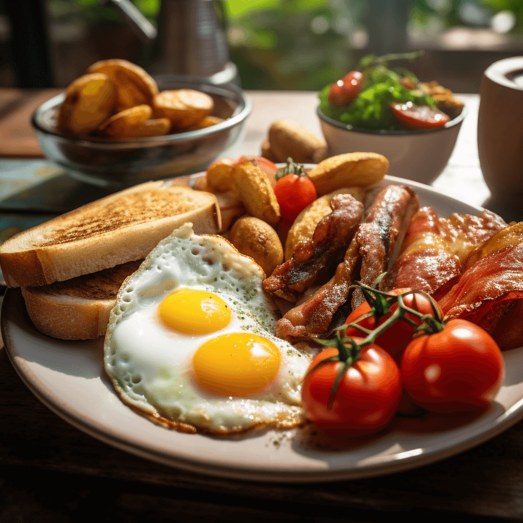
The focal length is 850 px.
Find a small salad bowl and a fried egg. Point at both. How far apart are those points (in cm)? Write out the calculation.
Small salad bowl: pixel (397, 145), depth ≈ 55.2 cm
Fried egg: pixel (202, 340), depth ≈ 40.5 cm
Difference in the image plane ≈ 15.2 cm
Depth difference = 55.2 - 40.5 = 14.7 cm
Distance = √(difference in the image plane² + depth difference²) = √(15.2² + 14.7²) = 21.1 cm
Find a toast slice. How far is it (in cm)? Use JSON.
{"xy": [104, 233], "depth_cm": 45.4}
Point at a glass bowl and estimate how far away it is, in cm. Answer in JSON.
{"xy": [146, 150], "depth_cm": 55.3}
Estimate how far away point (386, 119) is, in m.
0.563
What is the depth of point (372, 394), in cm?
35.3
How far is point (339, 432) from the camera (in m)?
0.355
